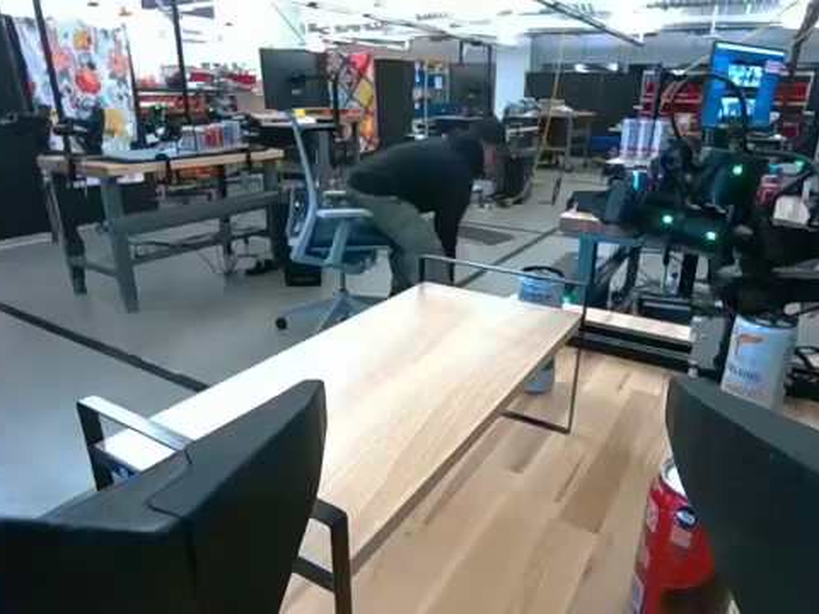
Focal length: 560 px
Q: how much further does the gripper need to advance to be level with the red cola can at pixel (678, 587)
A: 18.3 cm.
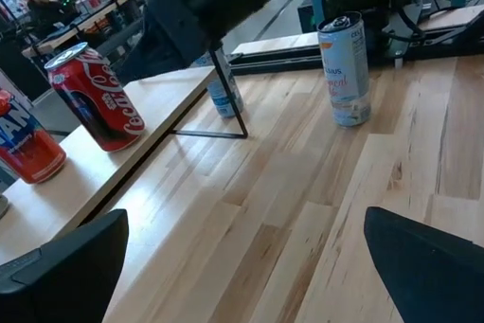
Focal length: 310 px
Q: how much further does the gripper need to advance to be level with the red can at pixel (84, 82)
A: 25.0 cm.
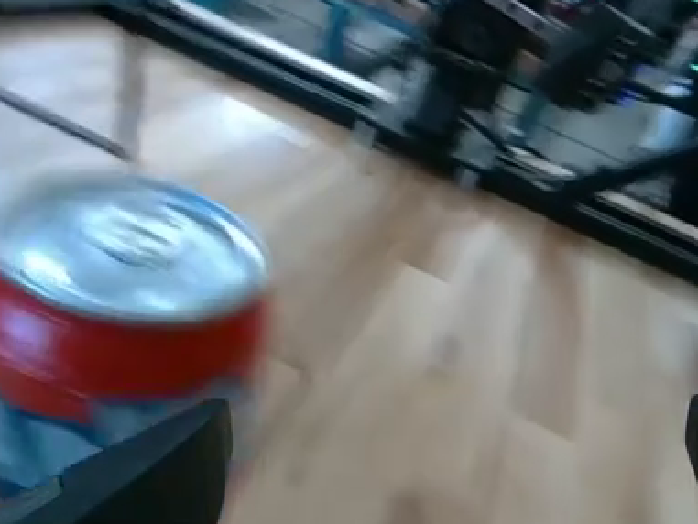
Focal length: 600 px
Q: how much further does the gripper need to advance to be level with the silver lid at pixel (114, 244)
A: 2.4 cm.
